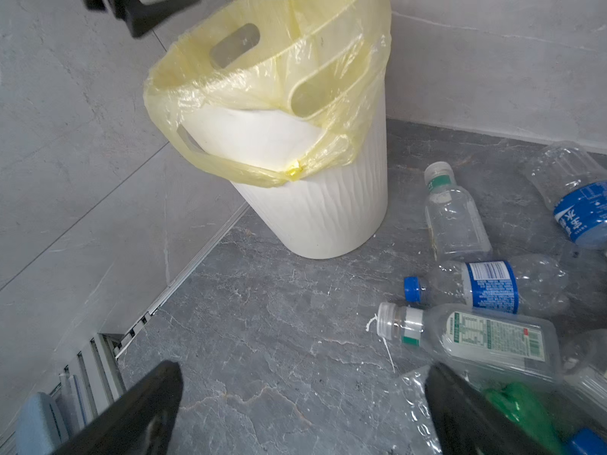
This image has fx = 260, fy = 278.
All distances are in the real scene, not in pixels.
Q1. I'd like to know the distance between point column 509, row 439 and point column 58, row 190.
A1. Somewhere around 0.560 m.

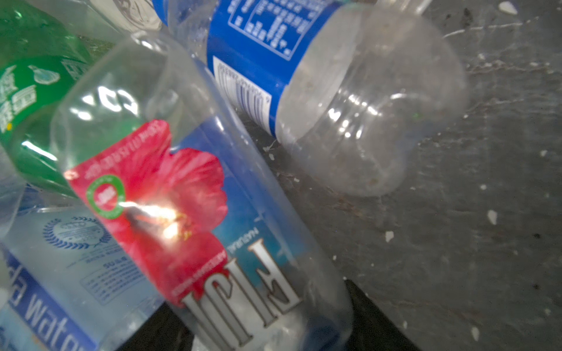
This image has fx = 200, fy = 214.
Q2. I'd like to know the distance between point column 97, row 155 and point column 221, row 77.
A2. Somewhere around 0.050 m.

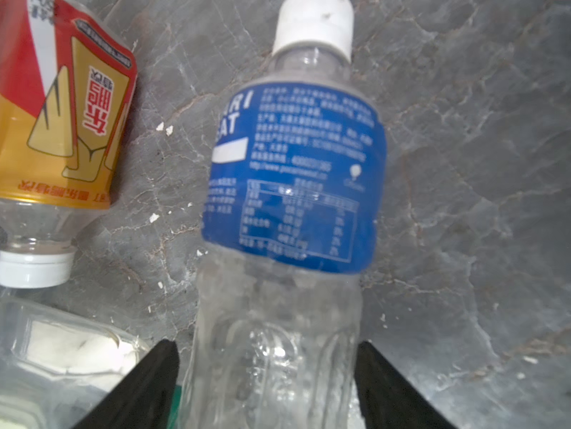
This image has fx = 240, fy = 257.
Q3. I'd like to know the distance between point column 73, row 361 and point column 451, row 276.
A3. Somewhere around 0.224 m.

